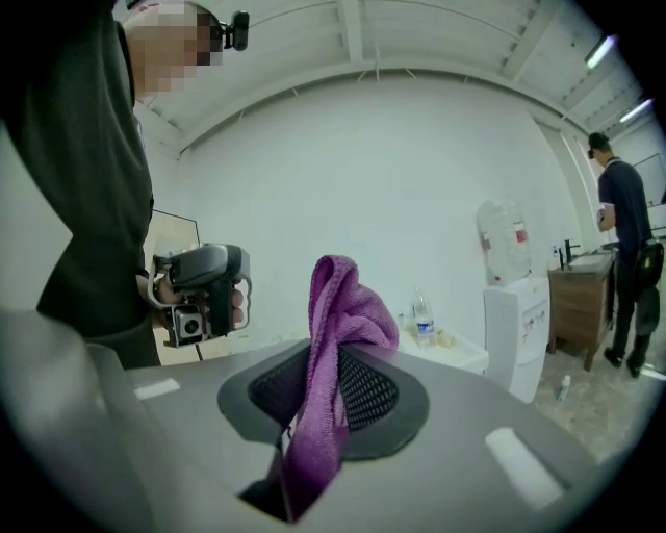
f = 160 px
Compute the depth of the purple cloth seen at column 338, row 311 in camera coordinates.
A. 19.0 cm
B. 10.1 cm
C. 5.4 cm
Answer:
B
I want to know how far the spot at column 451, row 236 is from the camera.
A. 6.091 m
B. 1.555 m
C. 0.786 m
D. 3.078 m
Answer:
C
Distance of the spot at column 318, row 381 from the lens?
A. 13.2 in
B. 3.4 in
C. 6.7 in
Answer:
B
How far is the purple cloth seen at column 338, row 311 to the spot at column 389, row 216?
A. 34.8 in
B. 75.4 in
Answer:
A
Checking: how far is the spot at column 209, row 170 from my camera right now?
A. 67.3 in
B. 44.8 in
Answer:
B
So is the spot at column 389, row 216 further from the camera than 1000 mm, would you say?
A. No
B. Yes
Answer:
A
